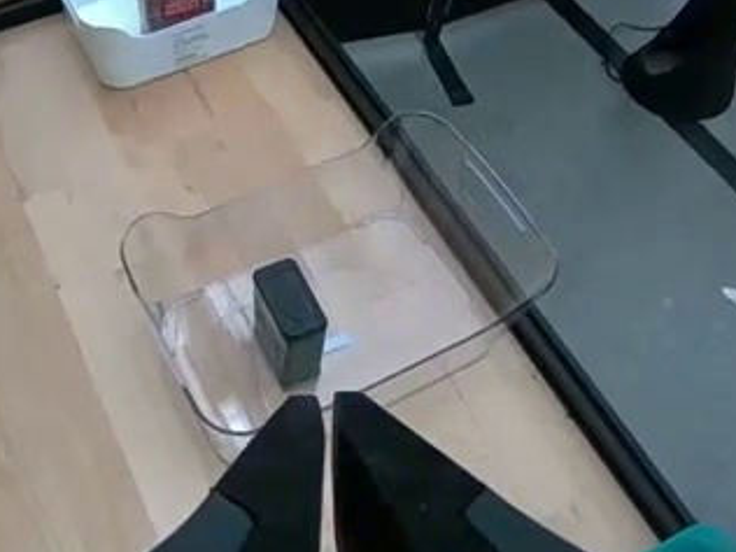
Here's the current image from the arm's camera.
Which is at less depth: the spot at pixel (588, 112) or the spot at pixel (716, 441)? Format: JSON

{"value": "spot at pixel (716, 441)"}

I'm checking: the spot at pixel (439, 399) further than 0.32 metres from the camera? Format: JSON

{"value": true}

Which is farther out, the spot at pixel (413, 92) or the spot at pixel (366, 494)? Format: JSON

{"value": "spot at pixel (413, 92)"}

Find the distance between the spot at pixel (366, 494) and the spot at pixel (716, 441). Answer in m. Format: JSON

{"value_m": 1.59}

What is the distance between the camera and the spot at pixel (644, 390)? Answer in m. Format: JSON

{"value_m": 1.54}

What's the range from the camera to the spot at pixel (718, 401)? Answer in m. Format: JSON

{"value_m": 1.55}

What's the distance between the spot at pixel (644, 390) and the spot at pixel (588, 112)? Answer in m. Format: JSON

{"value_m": 0.72}

